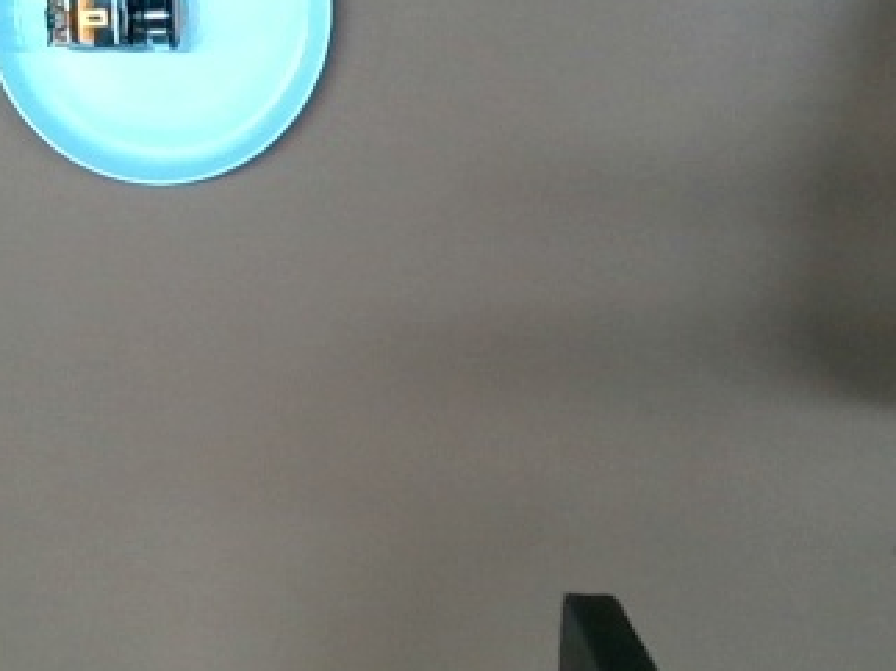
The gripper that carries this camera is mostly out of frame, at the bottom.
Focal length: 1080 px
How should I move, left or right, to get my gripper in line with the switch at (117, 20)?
left
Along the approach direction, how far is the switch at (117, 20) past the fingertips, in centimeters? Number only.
41
